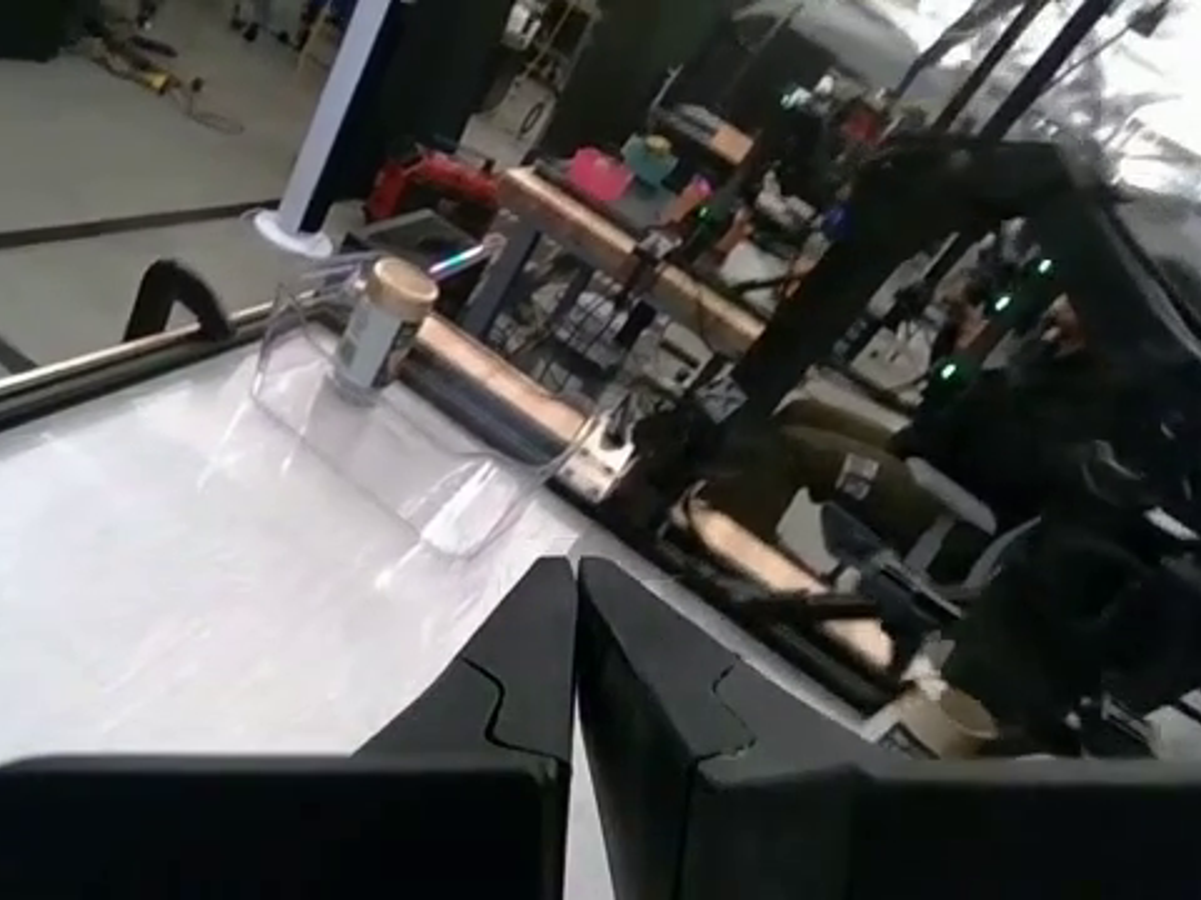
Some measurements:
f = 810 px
Before the grasp: does the tan-lidded jar @ (396, 291) fit within a 10 cm grip aperture?
A) Yes
B) No
A)
The tan-lidded jar @ (396, 291), length end to end?
A) 7.1 cm
B) 12.5 cm
B)
Please report the distance between the lens and the tan-lidded jar @ (396, 291).
A) 31.7 cm
B) 68.4 cm
B)
